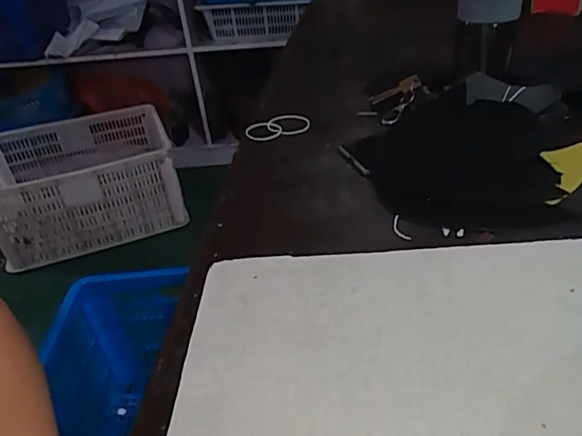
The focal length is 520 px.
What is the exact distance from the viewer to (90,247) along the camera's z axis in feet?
5.367

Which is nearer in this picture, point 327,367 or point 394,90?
point 327,367

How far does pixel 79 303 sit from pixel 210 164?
0.922 meters

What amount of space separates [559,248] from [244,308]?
275 mm

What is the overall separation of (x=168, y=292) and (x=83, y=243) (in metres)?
0.614

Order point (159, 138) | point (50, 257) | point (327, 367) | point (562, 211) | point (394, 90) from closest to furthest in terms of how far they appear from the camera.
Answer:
point (327, 367), point (562, 211), point (394, 90), point (50, 257), point (159, 138)

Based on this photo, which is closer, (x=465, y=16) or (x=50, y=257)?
(x=465, y=16)

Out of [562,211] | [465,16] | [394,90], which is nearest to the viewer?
[562,211]

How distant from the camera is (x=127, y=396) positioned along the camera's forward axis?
119.5 cm

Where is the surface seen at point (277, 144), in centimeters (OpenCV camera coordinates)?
(-1.7, -9.7, 68.5)

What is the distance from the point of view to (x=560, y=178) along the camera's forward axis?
511 millimetres

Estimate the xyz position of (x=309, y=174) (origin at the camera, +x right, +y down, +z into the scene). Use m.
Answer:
(0.022, -0.050, 0.590)

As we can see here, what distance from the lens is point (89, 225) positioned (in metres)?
1.592

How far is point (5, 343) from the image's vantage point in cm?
33.4

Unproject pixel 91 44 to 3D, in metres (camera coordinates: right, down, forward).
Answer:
(-0.662, -0.579, 1.761)

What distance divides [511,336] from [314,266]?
17.0 cm

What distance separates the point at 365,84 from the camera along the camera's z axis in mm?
776

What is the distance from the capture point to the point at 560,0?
85.9cm

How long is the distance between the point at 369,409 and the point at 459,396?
6.0 cm

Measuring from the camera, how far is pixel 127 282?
112.1 cm

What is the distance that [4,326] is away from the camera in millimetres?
344

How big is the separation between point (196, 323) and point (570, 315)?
0.941ft

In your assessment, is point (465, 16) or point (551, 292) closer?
point (551, 292)
